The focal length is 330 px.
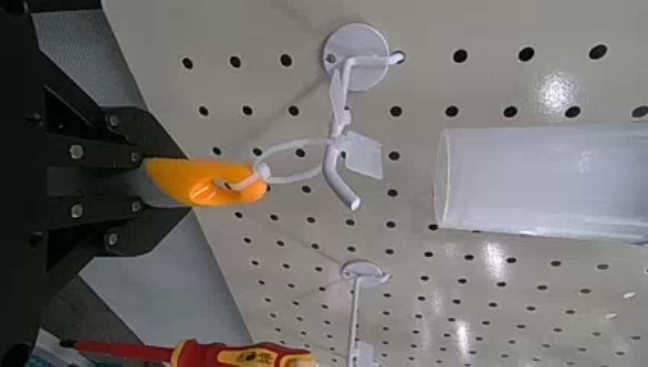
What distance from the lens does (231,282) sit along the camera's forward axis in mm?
320

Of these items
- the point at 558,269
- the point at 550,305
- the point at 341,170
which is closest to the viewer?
the point at 341,170

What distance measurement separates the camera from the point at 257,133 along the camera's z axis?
0.675 ft

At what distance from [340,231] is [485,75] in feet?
0.461

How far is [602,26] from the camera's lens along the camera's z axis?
14.1cm

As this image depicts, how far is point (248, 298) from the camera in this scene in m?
0.333

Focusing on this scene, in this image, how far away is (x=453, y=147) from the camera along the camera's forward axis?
9.0 cm

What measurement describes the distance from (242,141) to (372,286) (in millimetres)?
165

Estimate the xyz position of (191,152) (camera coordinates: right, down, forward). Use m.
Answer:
(-0.091, -0.024, 0.224)

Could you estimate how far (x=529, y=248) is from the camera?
226mm

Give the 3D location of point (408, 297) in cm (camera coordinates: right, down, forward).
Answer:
(7.1, 9.5, 28.5)

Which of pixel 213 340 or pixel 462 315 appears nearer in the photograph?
pixel 462 315

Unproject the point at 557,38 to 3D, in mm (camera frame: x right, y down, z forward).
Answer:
(103, -66, 146)

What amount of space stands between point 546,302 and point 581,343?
2.85 inches

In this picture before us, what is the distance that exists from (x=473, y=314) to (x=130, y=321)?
0.507 m

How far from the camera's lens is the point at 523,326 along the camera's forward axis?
28.6 cm

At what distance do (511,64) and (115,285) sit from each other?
0.507 m

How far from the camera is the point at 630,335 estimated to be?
10.62 inches

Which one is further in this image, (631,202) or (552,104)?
(552,104)

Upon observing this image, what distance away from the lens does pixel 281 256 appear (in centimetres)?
27.9

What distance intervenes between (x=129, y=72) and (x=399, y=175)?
7.75 inches

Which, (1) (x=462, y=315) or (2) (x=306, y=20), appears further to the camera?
(1) (x=462, y=315)

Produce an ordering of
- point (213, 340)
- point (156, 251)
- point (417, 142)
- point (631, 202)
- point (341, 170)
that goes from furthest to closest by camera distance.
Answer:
point (213, 340), point (156, 251), point (341, 170), point (417, 142), point (631, 202)
